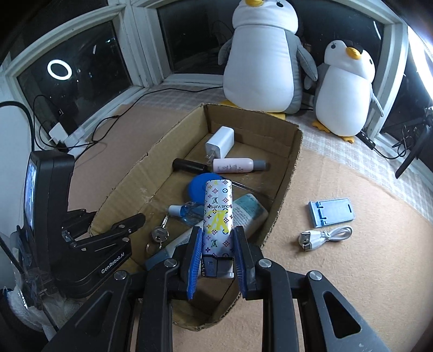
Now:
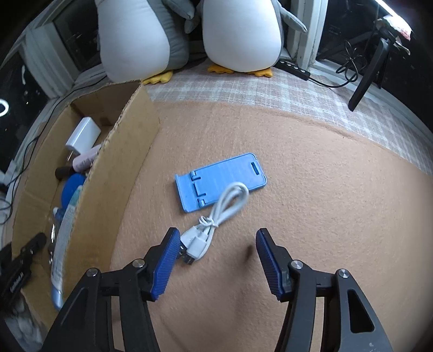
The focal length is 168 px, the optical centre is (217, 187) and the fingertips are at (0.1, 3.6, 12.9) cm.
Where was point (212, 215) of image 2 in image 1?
[330, 231]
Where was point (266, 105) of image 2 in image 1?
[352, 166]
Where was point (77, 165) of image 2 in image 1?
[220, 166]
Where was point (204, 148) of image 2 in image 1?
[321, 188]
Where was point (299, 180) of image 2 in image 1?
[367, 220]
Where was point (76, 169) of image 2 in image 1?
[216, 170]
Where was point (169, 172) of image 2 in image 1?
[301, 198]
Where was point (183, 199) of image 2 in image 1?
[315, 218]
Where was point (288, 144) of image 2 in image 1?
[363, 197]
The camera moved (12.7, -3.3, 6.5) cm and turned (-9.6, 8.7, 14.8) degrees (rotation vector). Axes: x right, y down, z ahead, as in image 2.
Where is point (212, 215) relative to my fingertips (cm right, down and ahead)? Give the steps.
Same point in image 1: (330, 231)
Lens distortion: too large to triangulate
Depth ≈ 13.4 cm
Right of the camera = (x − centre x) × depth / focal length = (212 − 217) × 13.4 / 168 = -0.4 cm
Down from the camera = (y − centre y) × depth / focal length = (215 − 187) × 13.4 / 168 = 2.2 cm
From the fingertips = (right, down, depth) − fingertips = (-0.4, 2.2, 13.4) − (0.1, 3.6, 12.9) = (-0.5, -1.4, 0.5) cm
If I closed now, would that point be between the fingertips? maybe
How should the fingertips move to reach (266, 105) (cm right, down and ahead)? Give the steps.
Same point in image 1: (352, 166)
Lens distortion: too large to triangulate
Depth ≈ 19.0 cm
Right of the camera ≈ 6.4 cm
Down from the camera ≈ -10.6 cm
From the fingertips = (right, down, depth) − fingertips = (6.4, -10.6, 19.0) − (0.1, 3.6, 12.9) = (6.3, -14.2, 6.1) cm
If I closed now, would that point be between the fingertips? no
